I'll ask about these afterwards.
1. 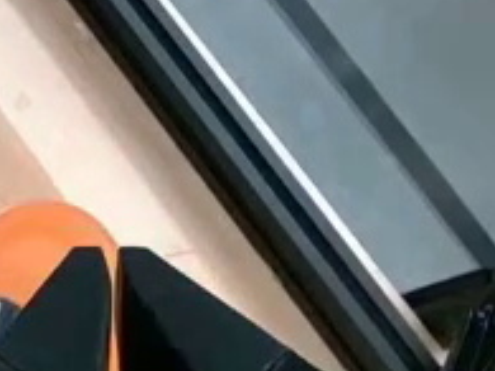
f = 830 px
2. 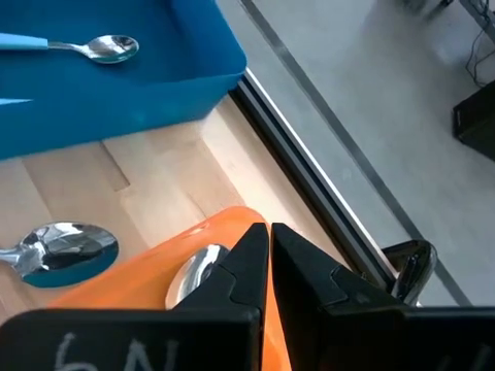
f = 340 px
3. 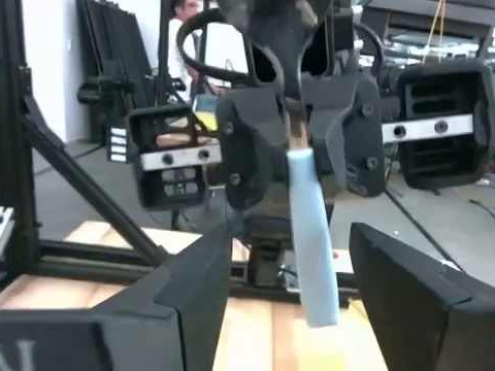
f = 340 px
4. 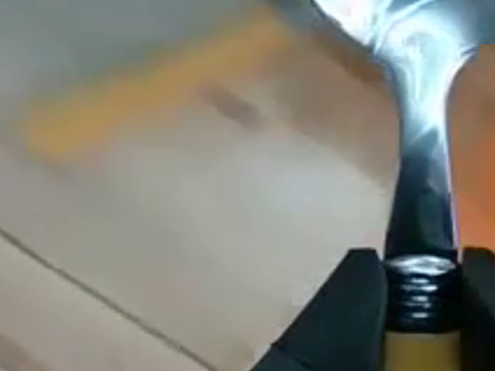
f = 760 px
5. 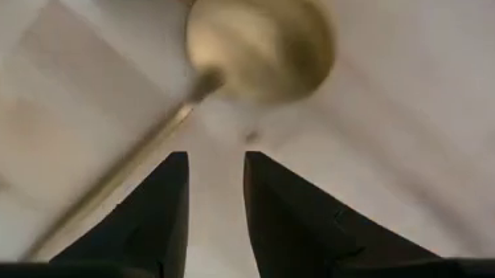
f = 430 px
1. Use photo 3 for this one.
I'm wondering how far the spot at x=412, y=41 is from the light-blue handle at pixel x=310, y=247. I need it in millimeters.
5266 mm
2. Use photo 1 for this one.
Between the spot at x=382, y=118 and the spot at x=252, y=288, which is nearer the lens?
the spot at x=252, y=288
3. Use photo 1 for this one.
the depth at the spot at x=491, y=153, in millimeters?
1793 mm
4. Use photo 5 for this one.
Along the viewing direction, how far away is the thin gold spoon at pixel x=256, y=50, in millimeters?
136 mm
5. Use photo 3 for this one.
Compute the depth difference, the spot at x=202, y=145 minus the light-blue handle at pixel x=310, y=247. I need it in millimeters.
75 mm
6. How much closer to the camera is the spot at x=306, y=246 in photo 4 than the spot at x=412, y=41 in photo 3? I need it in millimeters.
4183 mm
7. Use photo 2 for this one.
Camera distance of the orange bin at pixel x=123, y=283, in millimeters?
221 mm
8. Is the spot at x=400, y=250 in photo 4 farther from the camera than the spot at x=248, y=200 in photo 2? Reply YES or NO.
NO
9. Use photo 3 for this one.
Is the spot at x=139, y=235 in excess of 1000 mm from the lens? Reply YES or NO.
NO
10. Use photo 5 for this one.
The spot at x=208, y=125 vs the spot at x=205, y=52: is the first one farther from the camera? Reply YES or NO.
YES
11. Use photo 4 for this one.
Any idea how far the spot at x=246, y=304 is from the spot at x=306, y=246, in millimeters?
30 mm
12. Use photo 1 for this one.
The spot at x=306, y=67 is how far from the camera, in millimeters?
1617 mm
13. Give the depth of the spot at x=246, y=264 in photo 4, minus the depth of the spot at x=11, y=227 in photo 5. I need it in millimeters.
57 mm
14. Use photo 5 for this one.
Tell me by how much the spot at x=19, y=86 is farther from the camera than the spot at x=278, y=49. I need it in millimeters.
31 mm
